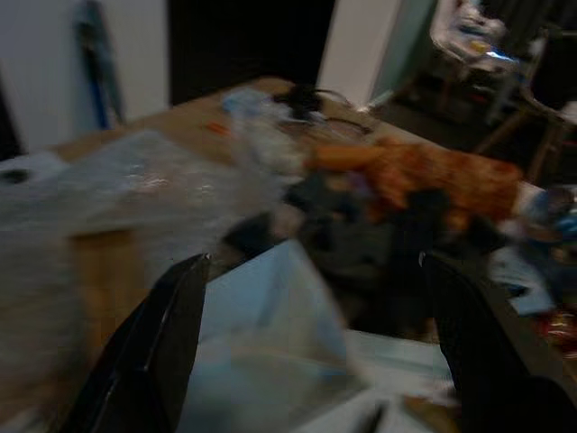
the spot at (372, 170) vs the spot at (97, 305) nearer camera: spot at (97, 305)
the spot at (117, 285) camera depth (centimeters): 20.1
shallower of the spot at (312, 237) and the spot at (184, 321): spot at (184, 321)
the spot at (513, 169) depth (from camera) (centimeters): 35.5
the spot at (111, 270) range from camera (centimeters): 20.5
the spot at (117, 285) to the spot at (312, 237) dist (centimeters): 12.7
